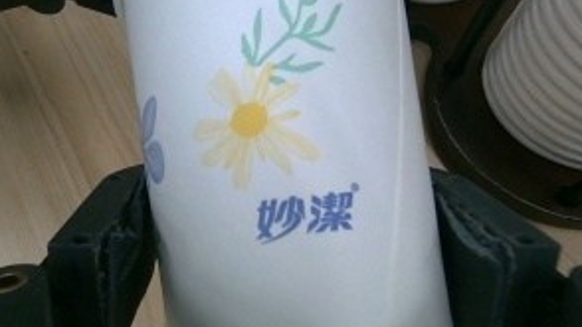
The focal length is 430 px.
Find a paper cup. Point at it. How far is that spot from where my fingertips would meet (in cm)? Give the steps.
Where the fingertips would meet: pixel (278, 191), depth ≈ 11.2 cm
Paper cup: pixel (262, 12), depth ≈ 7.0 cm
Ahead = object depth - fingertip depth = 7.0 - 11.2 = -4.2 cm
Right of the fingertips ≈ -0.6 cm
Down from the fingertips ≈ -3.2 cm
Total distance = √(ahead² + right² + down²) = √((-4.2)² + (-0.6)² + (-3.2)²) = 5.3 cm
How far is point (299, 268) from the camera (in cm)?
6.8
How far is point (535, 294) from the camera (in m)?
0.065
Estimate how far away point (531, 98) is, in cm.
14.6
